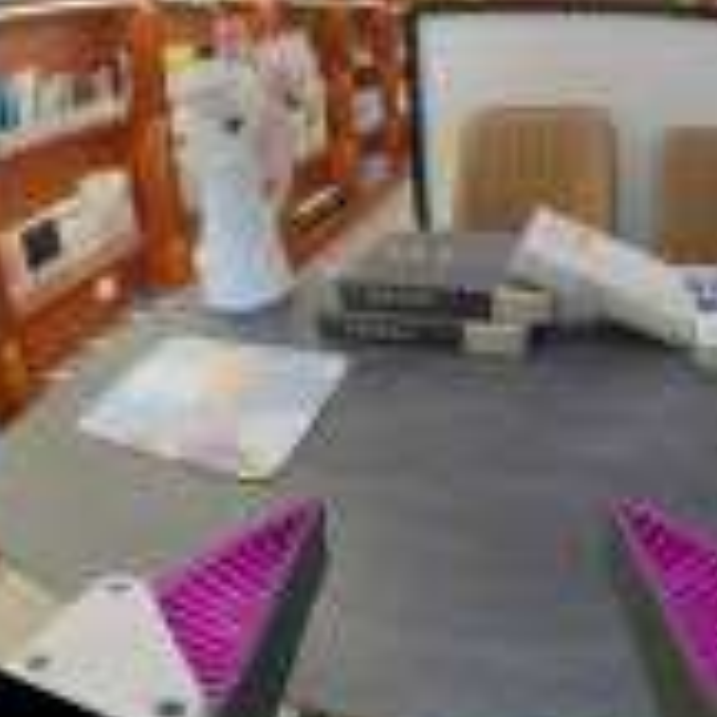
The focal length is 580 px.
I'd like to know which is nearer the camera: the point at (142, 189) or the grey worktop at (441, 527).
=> The grey worktop at (441, 527).
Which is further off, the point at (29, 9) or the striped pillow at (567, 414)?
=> Striped pillow not visible.
